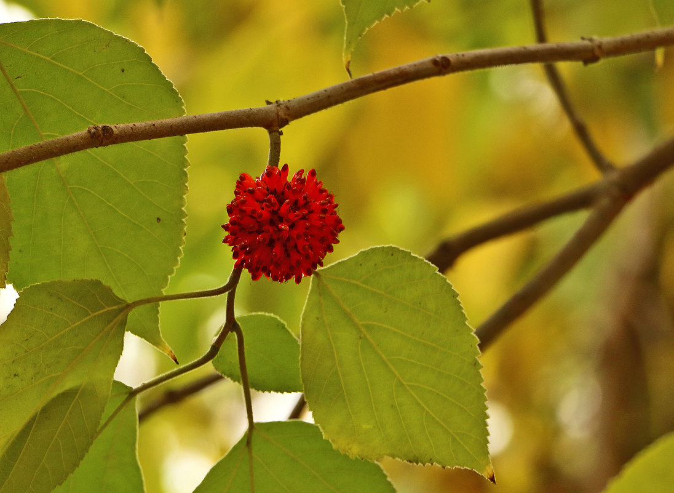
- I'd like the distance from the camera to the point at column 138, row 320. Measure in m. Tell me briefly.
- Approximately 0.233 m.
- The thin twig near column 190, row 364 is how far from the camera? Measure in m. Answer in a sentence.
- I'd estimate 0.222 m.
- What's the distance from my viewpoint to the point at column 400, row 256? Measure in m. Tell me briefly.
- Roughly 0.226 m.
